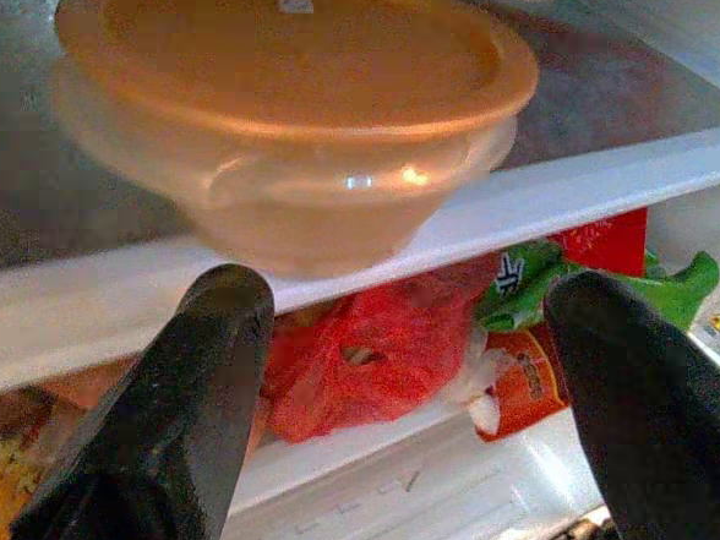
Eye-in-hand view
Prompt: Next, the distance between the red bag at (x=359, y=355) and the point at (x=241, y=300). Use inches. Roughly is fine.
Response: About 8 in

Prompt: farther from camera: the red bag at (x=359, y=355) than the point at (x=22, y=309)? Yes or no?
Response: Yes

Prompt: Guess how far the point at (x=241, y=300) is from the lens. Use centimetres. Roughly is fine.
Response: About 8 cm

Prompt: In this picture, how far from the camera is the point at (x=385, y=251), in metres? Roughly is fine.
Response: About 0.16 m

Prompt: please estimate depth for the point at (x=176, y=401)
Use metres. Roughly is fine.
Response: About 0.06 m

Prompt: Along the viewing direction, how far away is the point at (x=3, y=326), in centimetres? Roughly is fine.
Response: About 12 cm

